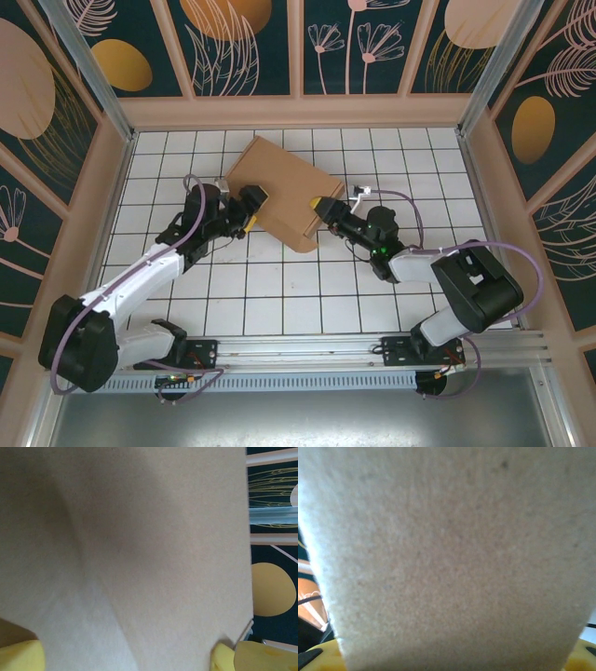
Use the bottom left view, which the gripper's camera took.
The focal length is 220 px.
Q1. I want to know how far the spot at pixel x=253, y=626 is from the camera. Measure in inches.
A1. Around 27.8 inches.

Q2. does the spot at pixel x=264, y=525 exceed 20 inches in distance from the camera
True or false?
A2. true

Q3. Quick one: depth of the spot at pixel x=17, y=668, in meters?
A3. It's 0.070 meters away.

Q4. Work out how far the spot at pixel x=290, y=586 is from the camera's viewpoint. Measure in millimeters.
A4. I'd say 710 millimeters.

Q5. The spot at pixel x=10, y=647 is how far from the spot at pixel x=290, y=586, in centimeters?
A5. 80.0 centimeters

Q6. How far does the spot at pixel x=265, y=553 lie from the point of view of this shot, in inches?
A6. I'd estimate 30.3 inches.

